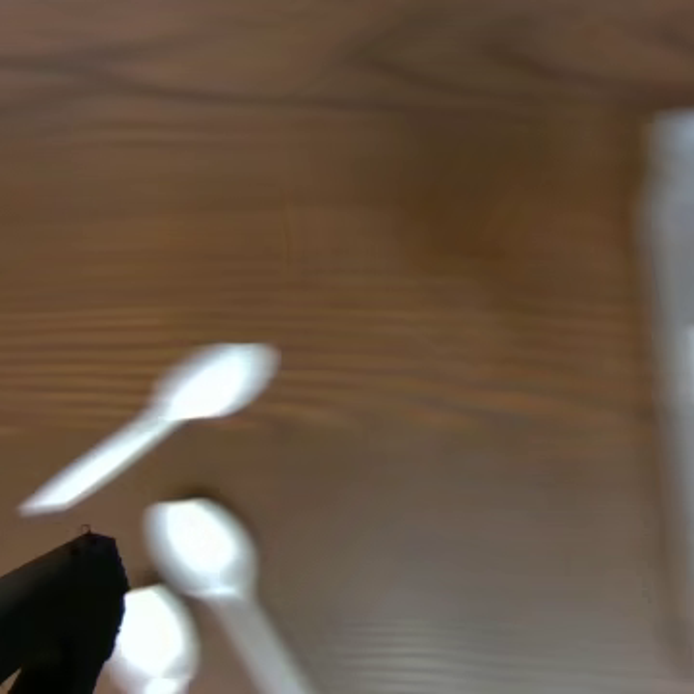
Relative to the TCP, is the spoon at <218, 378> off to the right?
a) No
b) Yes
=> a
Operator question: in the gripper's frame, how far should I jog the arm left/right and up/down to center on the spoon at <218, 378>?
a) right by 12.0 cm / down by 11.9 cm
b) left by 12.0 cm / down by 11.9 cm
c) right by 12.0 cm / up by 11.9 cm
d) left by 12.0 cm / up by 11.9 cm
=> b
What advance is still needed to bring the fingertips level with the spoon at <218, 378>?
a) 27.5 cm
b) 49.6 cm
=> a
